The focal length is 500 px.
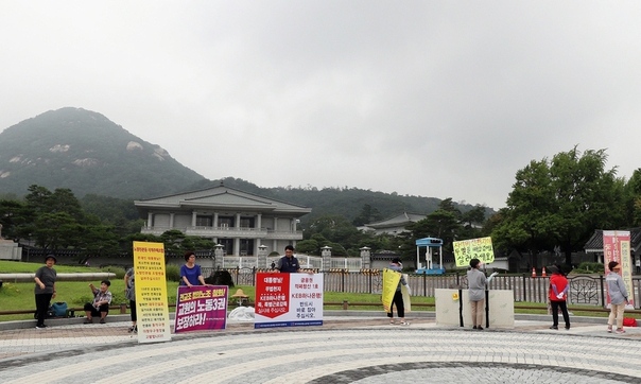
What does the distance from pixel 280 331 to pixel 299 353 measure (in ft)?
9.97

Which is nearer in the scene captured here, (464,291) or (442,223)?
(464,291)

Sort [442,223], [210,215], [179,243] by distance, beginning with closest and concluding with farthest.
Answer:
1. [179,243]
2. [442,223]
3. [210,215]

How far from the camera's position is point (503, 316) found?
12188mm

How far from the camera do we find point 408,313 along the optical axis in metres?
14.9

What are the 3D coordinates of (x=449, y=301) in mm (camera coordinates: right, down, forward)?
(3216, 2739, 12555)

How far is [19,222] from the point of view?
41938mm

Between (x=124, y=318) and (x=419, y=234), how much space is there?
43430mm

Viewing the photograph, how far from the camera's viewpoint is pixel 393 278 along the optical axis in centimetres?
1230

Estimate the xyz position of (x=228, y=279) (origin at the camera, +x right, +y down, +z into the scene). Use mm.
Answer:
(-3647, 3478, 20000)

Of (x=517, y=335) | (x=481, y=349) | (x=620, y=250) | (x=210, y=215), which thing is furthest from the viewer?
(x=210, y=215)

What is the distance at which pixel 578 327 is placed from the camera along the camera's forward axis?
1262cm

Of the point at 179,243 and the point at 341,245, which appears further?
the point at 341,245

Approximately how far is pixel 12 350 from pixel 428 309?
38.2ft

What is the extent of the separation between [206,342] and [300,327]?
3056 mm

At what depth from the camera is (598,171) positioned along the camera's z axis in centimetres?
4797

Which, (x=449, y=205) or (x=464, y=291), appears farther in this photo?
(x=449, y=205)

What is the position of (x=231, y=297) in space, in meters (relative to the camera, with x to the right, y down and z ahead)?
(-2.82, 3.36, 16.00)

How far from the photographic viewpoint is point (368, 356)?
8250 millimetres

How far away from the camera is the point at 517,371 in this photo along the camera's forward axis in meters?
7.09

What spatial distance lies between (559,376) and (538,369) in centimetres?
44

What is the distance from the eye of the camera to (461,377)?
263 inches

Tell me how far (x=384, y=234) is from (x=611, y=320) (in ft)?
200
